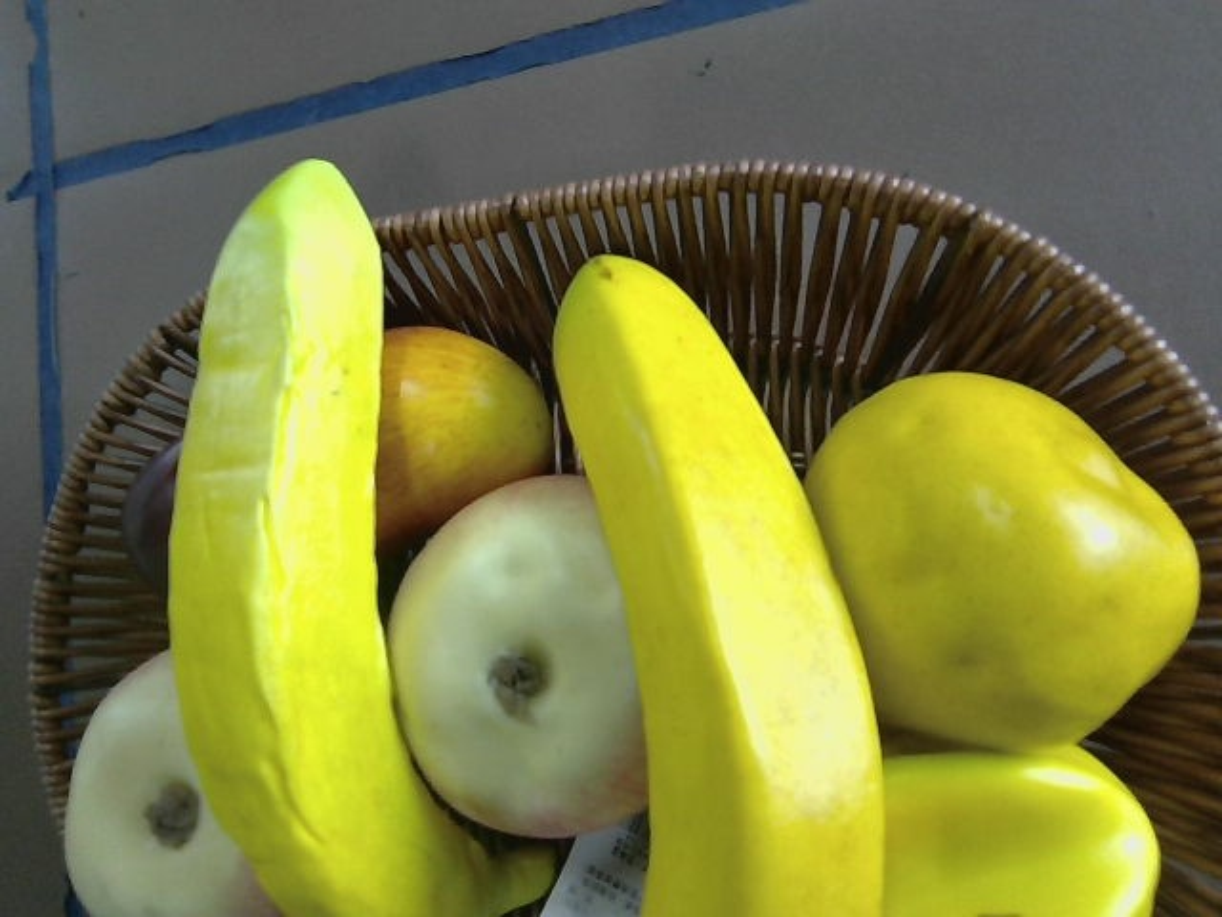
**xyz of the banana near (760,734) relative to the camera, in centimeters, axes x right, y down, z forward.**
(2.3, 4.4, 13.8)

